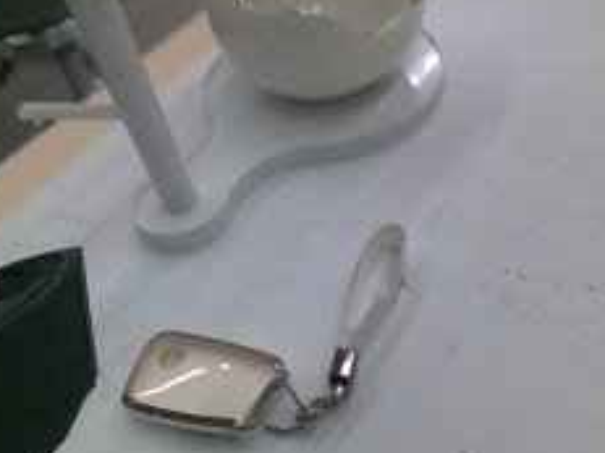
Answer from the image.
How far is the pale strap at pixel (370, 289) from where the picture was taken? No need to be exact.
Depth: 28 cm.
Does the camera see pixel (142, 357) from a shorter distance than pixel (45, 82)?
Yes
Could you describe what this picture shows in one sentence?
A cream key fob with a metallic edge and a pale looped strap lies on a white table, near a white stand with a curved base and a bowl with a jagged rim, with a dark object at the left edge.
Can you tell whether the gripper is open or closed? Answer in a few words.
No, it's not clear
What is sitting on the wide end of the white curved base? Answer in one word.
Bowl
